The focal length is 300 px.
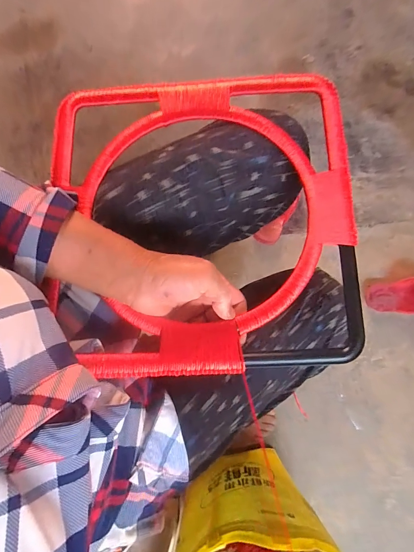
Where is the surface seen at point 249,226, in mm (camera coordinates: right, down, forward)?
(57, -66, 400)

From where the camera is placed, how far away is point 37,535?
19.2cm

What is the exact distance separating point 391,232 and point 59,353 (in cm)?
82.9

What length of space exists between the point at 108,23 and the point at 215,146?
3.237 feet

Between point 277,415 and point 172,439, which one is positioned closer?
point 172,439

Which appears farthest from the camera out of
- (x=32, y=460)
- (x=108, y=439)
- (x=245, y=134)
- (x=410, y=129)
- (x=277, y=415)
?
(x=410, y=129)

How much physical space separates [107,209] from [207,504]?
20.20 inches

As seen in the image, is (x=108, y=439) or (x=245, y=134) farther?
(x=245, y=134)

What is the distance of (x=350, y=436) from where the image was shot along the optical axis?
69.6cm

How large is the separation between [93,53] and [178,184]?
0.89 meters

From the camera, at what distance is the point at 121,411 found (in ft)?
0.89

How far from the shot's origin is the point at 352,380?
72.3cm

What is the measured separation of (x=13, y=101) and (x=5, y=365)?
1161 mm

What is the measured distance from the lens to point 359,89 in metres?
0.91

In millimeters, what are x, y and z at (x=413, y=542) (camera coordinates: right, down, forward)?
(447, 575, 654)

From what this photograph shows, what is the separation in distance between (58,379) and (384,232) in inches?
32.54

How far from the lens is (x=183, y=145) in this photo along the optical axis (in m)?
0.34

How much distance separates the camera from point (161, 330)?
30.6 centimetres

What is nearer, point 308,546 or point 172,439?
point 172,439

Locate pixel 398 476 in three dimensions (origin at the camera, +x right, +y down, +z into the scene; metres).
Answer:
(0.434, 0.455, 0.688)

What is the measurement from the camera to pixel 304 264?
1.034 ft

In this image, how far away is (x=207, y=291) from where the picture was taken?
0.928 feet

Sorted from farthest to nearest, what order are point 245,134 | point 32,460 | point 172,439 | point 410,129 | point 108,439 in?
point 410,129, point 245,134, point 172,439, point 108,439, point 32,460
